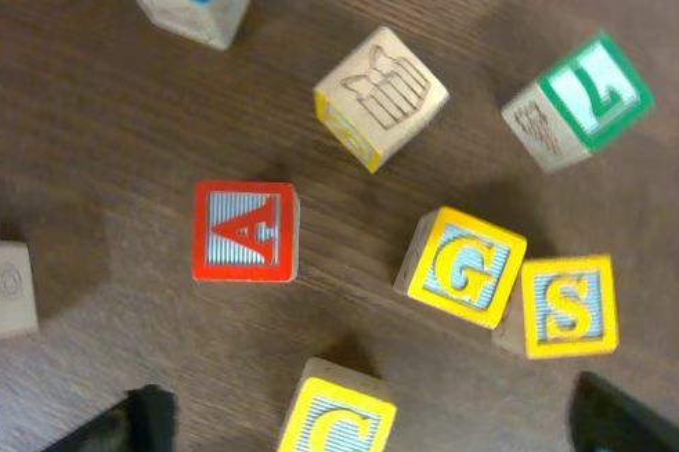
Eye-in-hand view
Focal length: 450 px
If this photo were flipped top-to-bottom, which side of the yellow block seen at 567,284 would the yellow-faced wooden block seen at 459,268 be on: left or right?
left

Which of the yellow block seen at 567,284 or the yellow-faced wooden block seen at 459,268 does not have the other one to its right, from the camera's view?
the yellow block

